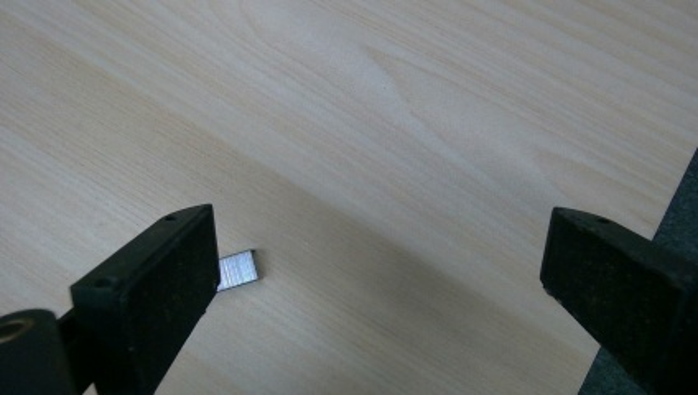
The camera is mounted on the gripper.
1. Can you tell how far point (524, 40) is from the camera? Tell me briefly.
Roughly 158 mm.
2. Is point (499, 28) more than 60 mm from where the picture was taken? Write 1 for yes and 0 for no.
1
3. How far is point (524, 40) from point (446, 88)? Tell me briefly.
Roughly 41 mm in a straight line.
